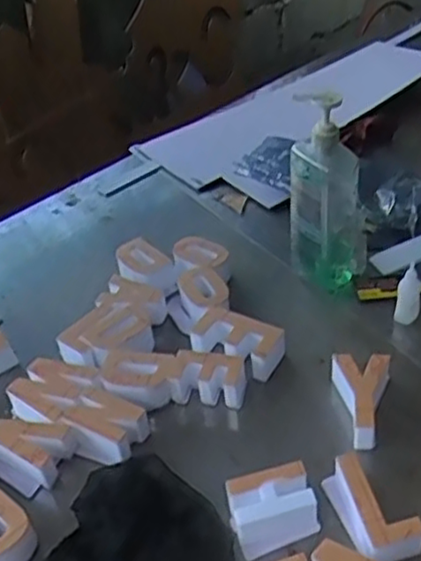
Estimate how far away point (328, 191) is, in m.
0.898
